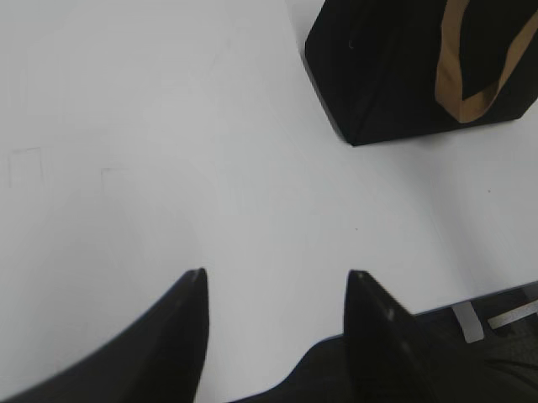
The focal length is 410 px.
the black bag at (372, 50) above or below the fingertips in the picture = Above.
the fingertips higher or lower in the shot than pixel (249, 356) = Higher.
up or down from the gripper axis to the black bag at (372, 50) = Up.
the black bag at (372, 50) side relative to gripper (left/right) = Right.
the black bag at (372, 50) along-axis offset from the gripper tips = 0.252 meters.
